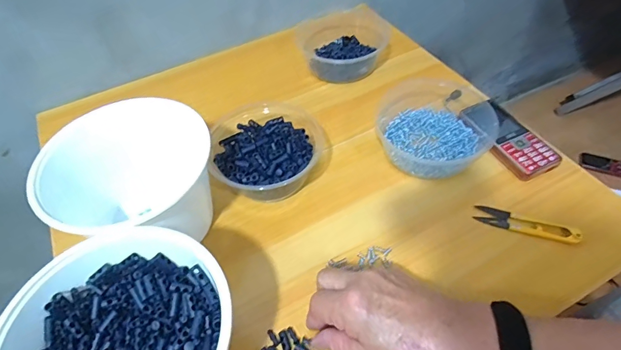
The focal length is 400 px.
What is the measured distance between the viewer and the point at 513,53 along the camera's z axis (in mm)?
1116

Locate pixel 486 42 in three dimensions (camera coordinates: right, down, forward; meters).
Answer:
(0.468, -0.350, 1.051)

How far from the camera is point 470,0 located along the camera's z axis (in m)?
0.95

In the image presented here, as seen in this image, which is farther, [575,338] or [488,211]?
[488,211]

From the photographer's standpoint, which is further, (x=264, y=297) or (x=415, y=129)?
(x=415, y=129)

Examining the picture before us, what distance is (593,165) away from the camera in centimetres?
116.8

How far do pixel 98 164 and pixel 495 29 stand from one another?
39.66 inches

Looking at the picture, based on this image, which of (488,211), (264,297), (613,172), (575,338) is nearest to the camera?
(575,338)

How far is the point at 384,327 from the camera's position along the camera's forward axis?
29.3 cm

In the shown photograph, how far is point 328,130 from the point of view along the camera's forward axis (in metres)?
0.56

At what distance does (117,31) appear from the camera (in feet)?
1.94

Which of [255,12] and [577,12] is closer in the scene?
[255,12]

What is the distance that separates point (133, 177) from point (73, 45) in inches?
10.80

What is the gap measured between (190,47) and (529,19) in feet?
2.92

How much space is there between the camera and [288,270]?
42.3 cm

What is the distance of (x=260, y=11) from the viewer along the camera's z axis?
70.5 cm

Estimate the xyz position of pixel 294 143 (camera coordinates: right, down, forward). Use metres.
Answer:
(-0.020, -0.039, 0.489)

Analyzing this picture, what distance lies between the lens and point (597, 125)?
4.050 feet

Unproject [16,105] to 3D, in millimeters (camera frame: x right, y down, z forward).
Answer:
(-441, -105, 593)

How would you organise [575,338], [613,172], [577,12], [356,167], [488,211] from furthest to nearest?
[577,12] > [613,172] > [356,167] > [488,211] > [575,338]

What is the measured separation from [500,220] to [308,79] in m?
0.34

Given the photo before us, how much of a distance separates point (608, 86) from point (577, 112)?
11.7 cm

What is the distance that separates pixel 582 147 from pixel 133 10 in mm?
1364
